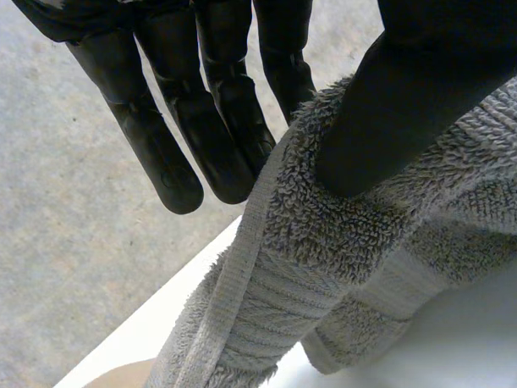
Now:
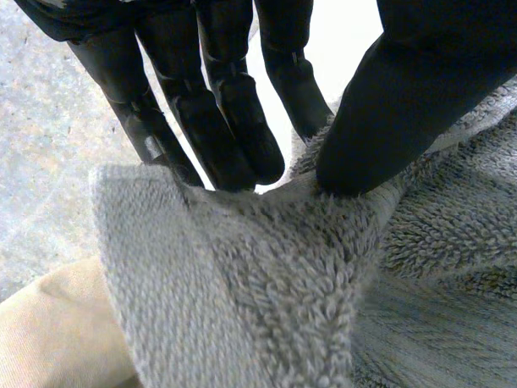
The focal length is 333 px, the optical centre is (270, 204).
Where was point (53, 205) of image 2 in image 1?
[51, 307]
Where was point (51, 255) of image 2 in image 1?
[29, 359]
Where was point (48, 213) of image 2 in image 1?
[43, 314]
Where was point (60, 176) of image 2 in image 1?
[68, 279]
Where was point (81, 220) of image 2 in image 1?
[72, 326]
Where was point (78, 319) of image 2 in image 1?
out of view
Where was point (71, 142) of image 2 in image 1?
[89, 250]
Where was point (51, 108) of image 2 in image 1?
[82, 217]
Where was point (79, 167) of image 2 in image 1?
[89, 273]
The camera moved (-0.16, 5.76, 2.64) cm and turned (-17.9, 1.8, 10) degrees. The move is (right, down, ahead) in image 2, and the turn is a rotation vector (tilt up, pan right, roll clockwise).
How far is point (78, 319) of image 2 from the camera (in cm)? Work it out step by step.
Match in image 1: out of view, so can't triangulate
Depth ~ 17.3 cm
